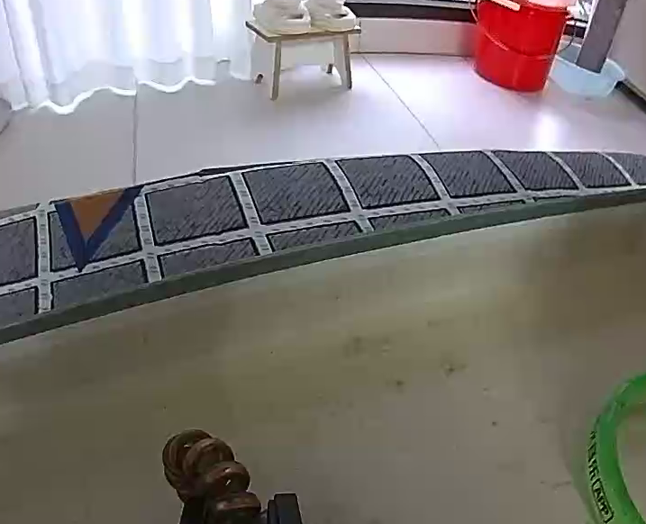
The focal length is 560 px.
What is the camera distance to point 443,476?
144 millimetres

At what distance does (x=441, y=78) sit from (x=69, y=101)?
1144 mm

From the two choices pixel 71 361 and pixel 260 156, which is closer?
pixel 71 361

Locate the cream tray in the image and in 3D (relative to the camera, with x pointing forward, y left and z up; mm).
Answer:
(419, 331), at (182, -32, -22)

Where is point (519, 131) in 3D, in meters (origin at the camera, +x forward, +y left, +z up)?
(1.510, -0.566, 0.392)

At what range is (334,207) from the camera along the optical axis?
0.756 feet

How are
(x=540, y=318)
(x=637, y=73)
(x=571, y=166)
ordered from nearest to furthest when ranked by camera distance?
(x=540, y=318) → (x=571, y=166) → (x=637, y=73)

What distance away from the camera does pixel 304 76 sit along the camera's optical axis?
165.8 cm

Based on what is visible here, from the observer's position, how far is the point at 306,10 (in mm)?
1422

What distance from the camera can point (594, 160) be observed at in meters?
0.292

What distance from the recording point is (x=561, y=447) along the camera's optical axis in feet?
0.503

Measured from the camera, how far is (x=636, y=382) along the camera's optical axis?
158 millimetres

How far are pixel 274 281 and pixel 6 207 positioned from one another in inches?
47.73

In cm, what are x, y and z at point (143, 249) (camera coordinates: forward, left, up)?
(20.8, 6.9, 0.6)

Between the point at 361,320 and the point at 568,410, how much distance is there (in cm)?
7.4

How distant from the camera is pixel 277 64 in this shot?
57.42 inches

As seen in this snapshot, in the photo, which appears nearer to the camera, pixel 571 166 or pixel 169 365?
pixel 169 365

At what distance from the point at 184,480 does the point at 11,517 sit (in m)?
0.064

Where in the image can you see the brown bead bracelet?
(216, 475)
